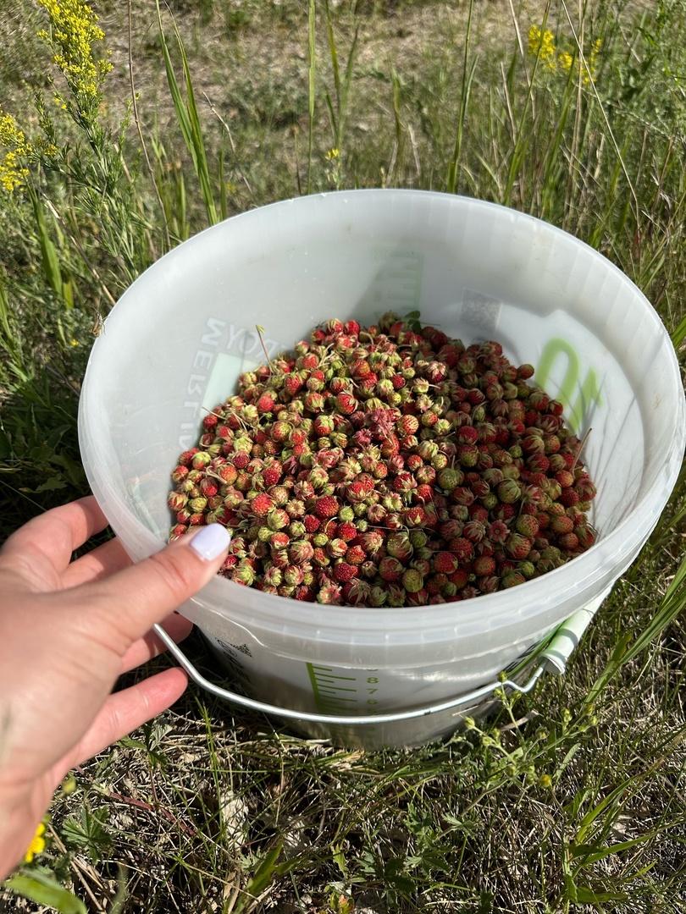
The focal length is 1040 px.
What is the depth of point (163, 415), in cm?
53.2
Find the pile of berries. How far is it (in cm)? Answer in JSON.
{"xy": [388, 470], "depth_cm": 51.7}
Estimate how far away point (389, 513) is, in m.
0.50
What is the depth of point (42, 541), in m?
0.45
